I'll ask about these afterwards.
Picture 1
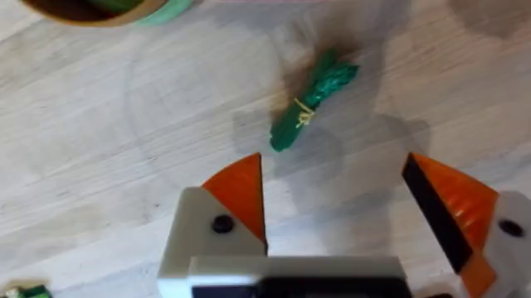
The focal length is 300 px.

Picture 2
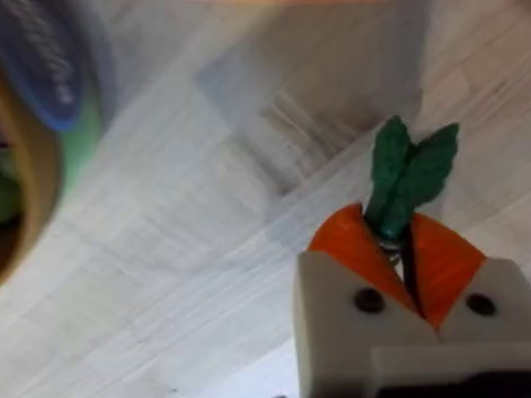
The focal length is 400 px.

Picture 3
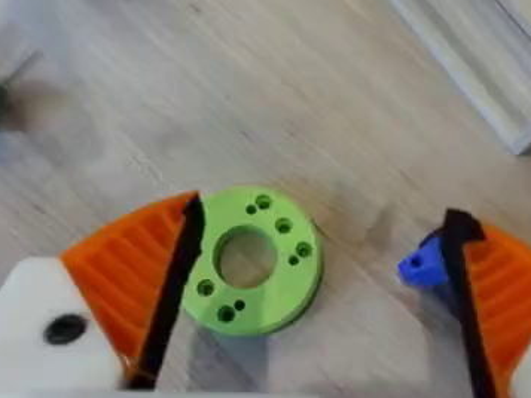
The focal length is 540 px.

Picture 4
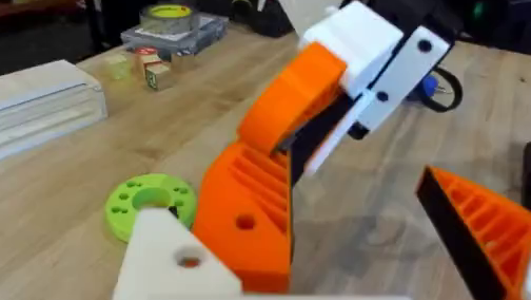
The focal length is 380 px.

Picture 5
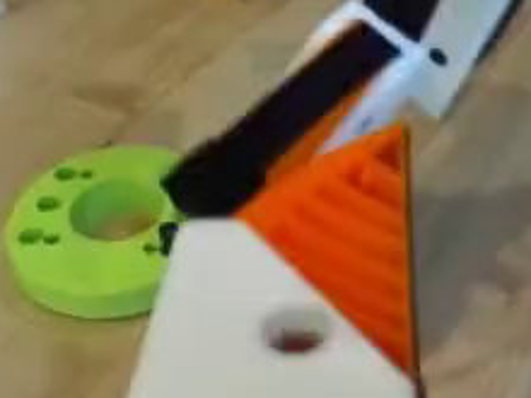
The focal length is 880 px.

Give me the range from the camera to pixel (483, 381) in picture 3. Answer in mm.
150 mm
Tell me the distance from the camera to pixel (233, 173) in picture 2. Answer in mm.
233 mm
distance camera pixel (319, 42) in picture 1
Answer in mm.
270 mm
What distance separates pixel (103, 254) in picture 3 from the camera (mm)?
178 mm
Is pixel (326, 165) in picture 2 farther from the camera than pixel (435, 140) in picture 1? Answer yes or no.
no
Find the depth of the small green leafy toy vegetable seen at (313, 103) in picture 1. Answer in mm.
265 mm
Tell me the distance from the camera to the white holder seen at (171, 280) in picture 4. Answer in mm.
101 mm
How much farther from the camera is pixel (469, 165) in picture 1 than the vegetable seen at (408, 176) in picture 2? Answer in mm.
106 mm
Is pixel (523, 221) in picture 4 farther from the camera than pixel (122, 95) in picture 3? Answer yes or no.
no
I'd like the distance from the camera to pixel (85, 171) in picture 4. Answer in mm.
435 mm
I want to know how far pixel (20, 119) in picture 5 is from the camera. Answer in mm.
468 mm
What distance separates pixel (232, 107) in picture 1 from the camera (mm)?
294 mm
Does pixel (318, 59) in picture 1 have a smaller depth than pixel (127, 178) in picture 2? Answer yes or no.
no
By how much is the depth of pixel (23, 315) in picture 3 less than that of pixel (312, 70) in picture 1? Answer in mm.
117 mm
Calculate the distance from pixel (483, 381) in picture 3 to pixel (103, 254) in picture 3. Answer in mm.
121 mm
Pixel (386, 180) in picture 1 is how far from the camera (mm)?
302 mm
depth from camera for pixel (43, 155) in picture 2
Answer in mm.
133 mm
